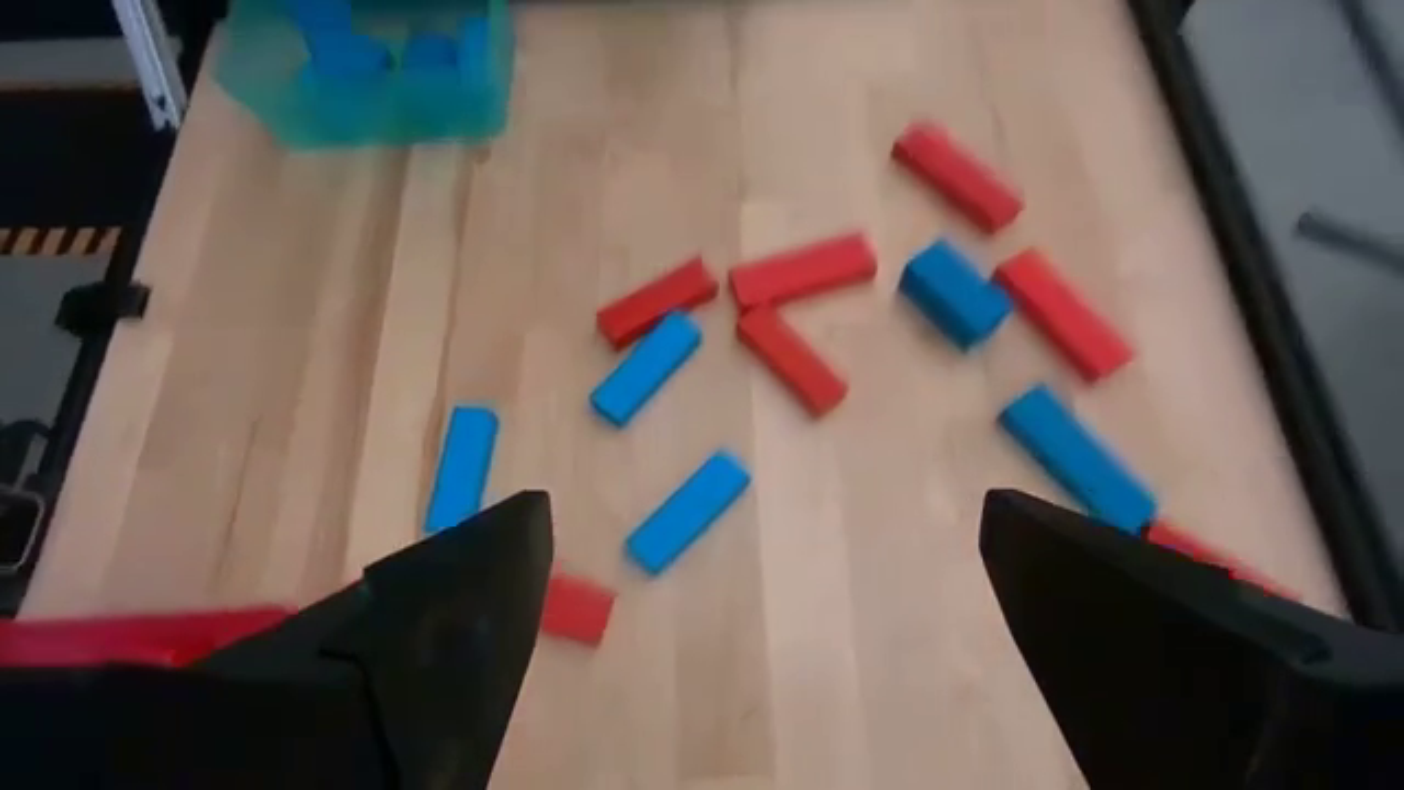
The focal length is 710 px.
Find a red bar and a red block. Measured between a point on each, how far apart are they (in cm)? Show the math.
Red bar: at (685, 286), depth ≈ 44.0 cm
Red block: at (929, 152), depth ≈ 47.1 cm
Offset across the image ≈ 18.7 cm
Depth offset = 47.1 − 44.0 = 3.1 cm
Total distance = √(offset across the image² + depth offset²) = √(18.7² + 3.1²) = 19.0 cm
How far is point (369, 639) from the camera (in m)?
0.061
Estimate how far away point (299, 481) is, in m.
0.417
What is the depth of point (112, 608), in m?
0.393
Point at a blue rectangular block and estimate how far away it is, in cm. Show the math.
Location: (661, 352)
Edges: (601, 415), (690, 321)
Size in pixels = √((690 − 601)² + (415 − 321)²) = 129 px
Physical size ≈ 7.8 cm
Depth = focal length × physical size / size in pixels = 710 × 7.8 / 129 = 42.9 cm
